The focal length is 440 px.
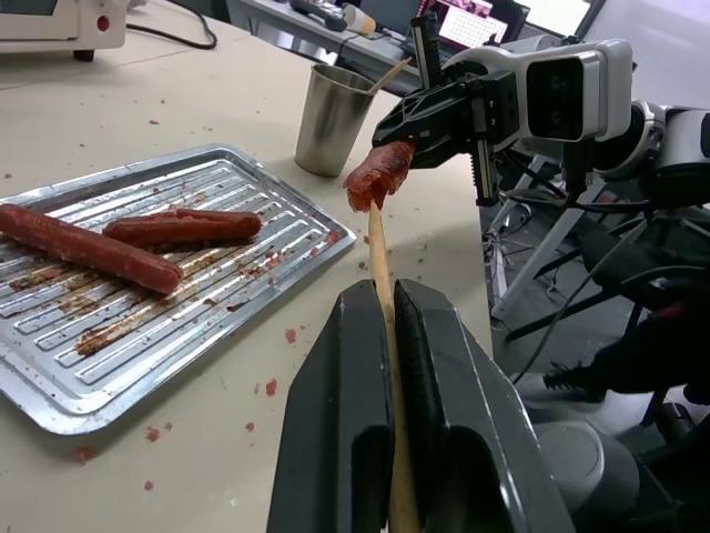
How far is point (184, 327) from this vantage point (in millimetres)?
214

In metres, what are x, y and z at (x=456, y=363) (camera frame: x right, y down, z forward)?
(0.016, 0.014, 0.067)

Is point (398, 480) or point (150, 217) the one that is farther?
point (150, 217)

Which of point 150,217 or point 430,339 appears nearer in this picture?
point 430,339

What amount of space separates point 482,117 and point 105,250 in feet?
0.685

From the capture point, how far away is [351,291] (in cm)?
9.0

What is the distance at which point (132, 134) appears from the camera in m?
0.348

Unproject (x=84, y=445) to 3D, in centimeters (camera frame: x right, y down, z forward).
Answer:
(-9.7, 6.3, 15.8)

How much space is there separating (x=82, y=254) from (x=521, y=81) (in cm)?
24.8

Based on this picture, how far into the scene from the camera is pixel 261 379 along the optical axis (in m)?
0.210

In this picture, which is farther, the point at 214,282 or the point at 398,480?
the point at 214,282

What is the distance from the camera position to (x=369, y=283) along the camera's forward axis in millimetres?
95

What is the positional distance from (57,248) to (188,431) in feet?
0.374

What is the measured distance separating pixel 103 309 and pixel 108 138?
189mm

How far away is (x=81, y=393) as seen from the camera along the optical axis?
16.7 centimetres

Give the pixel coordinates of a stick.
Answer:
(388, 74)

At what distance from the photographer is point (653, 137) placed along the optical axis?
0.332 m

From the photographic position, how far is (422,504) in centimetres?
6.4

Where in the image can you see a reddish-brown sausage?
[377,177]
